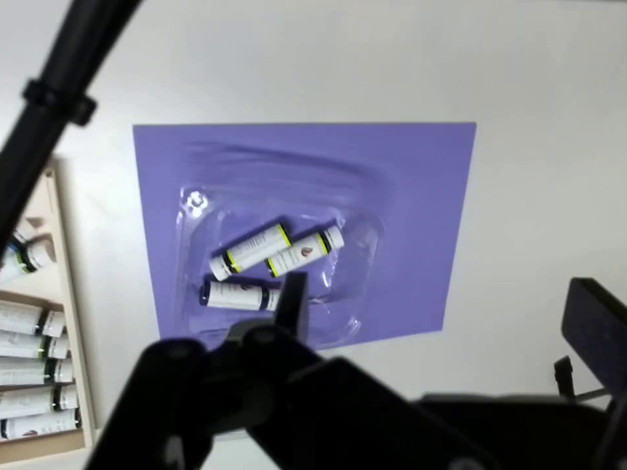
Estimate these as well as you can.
**Depth reading at point x=283, y=141? (in m)**
0.439

**Depth reading at point x=158, y=250? (in m)**
0.449

**Depth reading at point x=548, y=75? (in m)**
0.485

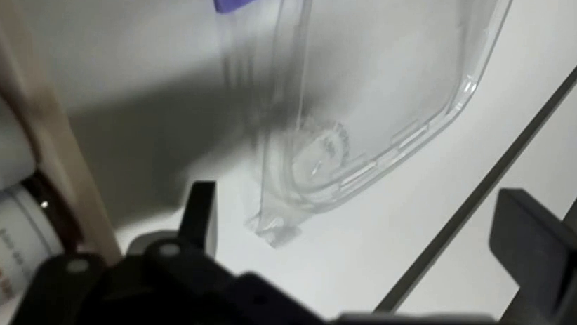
**Depth reading at point x=118, y=18? (in m)**
0.139

**Depth reading at the lid near x=385, y=51? (in m)**
0.240

**Depth reading at point x=320, y=80? (in m)**
0.209

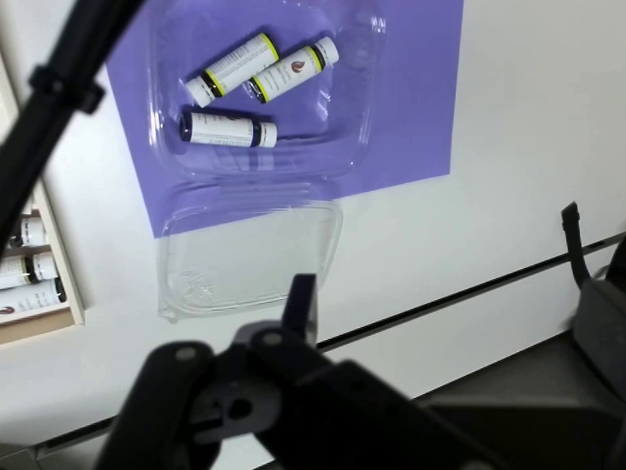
**Depth reading at the pale table near x=529, y=97? (in m)**
0.549

**Depth reading at point x=295, y=150? (in m)**
0.467

**Depth reading at point x=254, y=287? (in m)**
0.522

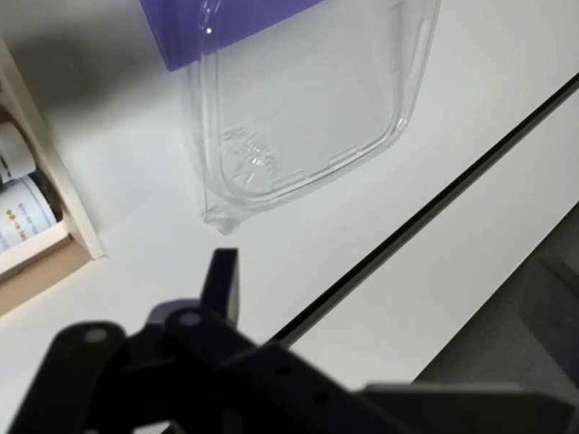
**Depth reading at the dark groove near x=441, y=200? (in m)**
0.468

**Depth reading at the lid near x=318, y=92? (in m)**
0.325

**Depth reading at point x=344, y=354? (in m)**
0.425

